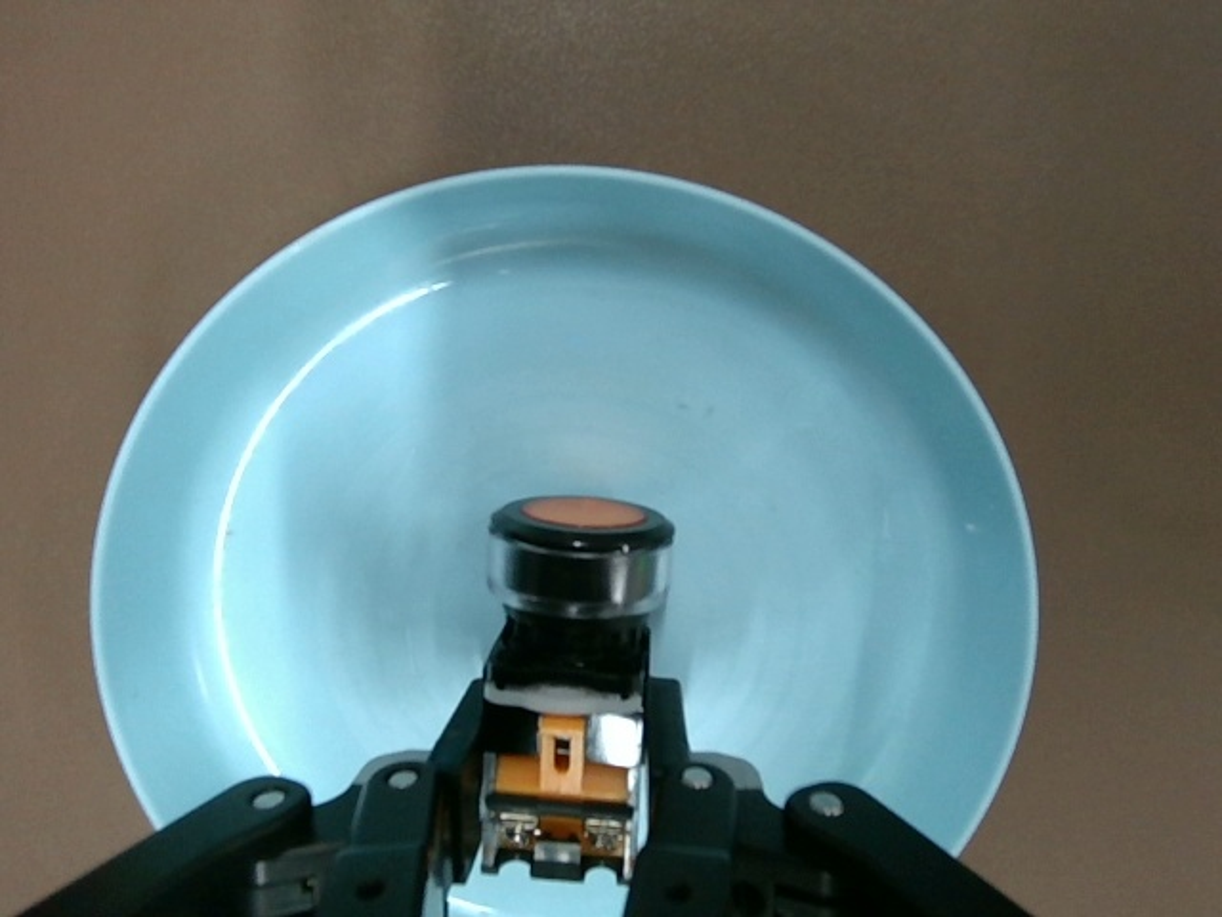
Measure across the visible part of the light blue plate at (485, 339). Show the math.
Real span ≈ 17.4 cm
Edges: (110, 487), (1024, 518)
Apparent span = sqrt((1024 - 110)^2 + (518 - 487)^2) = 915 px
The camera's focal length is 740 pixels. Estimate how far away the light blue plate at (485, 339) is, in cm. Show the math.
Depth = focal length * real span / apparent span = 740 * 17.4 / 915 = 14.1 cm
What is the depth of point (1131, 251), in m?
0.151
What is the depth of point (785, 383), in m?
0.148
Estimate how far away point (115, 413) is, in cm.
15.3
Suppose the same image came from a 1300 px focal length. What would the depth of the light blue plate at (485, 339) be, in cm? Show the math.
Depth = focal length * real span / apparent span = 1300 * 17.4 / 915 = 24.7 cm
